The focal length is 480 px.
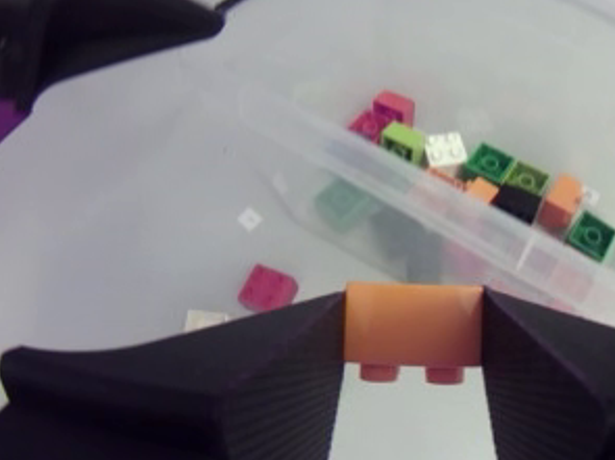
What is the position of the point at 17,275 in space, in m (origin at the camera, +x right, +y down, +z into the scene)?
(-0.295, 0.053, 0.411)

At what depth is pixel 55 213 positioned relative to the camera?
44.1cm

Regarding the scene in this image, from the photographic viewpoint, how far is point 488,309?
0.301 feet

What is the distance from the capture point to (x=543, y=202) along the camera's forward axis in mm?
314

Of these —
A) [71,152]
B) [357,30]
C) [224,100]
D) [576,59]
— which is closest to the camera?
[224,100]

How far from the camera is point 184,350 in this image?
0.199 ft

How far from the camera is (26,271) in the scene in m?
0.412

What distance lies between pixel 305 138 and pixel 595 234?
0.771 ft

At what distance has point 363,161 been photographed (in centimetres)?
18.2

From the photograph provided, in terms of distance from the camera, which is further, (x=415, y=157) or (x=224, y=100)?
(x=415, y=157)

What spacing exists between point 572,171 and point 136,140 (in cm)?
41.3

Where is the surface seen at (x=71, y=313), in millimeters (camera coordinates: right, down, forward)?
(-210, 76, 378)

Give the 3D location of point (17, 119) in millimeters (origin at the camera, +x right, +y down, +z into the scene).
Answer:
(-392, -127, 531)

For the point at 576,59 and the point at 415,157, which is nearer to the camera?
the point at 576,59

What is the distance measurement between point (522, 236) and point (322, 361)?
0.319 feet

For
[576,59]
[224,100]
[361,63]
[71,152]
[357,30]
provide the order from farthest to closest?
[71,152] → [361,63] → [357,30] → [576,59] → [224,100]

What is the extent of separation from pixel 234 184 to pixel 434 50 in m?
0.203

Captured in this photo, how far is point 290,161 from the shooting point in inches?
10.79

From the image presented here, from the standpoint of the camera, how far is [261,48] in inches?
11.28

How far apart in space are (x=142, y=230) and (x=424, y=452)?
291 millimetres

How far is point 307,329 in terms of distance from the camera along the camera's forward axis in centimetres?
7.4

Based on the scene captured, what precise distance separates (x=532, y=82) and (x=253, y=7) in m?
0.194

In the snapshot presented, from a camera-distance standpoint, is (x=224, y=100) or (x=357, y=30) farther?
(x=357, y=30)
